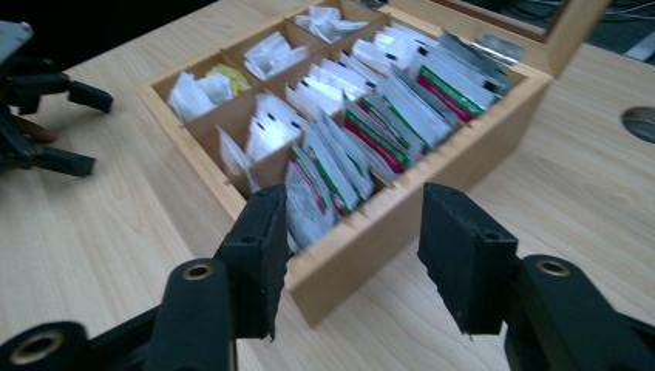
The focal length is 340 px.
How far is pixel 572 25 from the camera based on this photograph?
0.221 meters

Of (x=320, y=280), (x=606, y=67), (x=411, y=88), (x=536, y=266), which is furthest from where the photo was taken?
(x=606, y=67)

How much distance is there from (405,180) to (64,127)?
1.285 feet

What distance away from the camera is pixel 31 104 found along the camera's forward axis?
341 millimetres

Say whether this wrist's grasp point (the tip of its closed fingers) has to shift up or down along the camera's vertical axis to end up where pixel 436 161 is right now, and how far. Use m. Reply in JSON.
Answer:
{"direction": "up", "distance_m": 0.021}

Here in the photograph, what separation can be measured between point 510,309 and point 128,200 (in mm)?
317

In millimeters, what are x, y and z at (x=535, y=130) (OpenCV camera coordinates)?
(188, -49, 301)

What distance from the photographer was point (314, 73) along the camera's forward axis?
280mm

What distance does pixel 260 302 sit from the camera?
0.075 metres

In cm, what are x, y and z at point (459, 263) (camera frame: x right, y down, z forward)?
(3.1, 1.8, 7.8)

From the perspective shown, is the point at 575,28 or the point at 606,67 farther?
the point at 606,67

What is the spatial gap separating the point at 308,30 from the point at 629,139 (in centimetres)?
29.4

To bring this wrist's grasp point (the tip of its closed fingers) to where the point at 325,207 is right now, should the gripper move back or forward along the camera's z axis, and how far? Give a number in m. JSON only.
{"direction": "forward", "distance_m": 0.074}

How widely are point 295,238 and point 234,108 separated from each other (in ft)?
0.374

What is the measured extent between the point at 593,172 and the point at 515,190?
0.067 m

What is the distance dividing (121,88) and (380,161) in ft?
1.195

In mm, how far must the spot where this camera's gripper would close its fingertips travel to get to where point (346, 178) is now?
69

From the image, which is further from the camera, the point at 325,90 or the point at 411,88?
the point at 325,90

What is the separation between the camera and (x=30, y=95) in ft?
1.073

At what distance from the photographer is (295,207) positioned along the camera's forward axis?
21.9 cm

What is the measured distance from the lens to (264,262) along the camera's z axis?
7.4 centimetres

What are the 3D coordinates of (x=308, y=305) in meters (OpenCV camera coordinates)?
(-0.011, 0.068, 0.190)

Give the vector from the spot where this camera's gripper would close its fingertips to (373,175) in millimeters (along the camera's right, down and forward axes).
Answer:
(18, -12, 85)

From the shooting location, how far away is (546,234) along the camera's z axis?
24.2 cm

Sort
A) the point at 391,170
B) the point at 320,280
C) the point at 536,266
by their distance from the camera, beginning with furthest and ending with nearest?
the point at 391,170, the point at 320,280, the point at 536,266

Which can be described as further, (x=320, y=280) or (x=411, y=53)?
(x=411, y=53)

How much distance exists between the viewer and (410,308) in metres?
0.221
